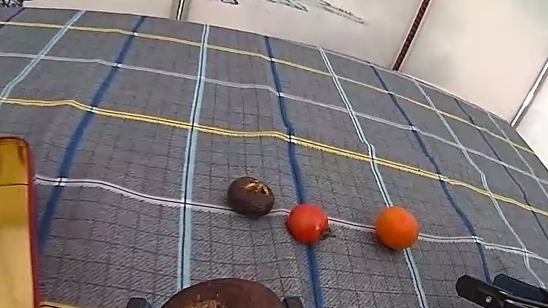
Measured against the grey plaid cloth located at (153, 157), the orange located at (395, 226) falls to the right in the image.
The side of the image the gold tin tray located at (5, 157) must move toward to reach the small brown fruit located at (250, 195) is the right.
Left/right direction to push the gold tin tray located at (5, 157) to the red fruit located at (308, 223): right.
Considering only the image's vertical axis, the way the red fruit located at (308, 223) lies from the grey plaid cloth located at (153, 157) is down.
